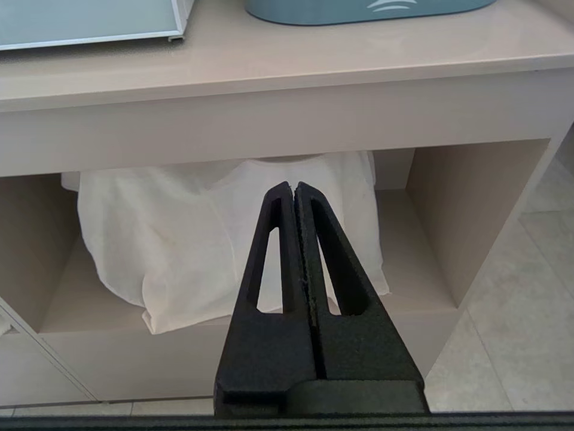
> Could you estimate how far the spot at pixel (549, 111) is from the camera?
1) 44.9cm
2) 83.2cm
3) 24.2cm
1
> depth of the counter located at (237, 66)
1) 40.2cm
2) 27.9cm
1
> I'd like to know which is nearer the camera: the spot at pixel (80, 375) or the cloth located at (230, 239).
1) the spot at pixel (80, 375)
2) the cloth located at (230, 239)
2
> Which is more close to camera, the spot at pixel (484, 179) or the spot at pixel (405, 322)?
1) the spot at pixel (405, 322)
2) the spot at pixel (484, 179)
2
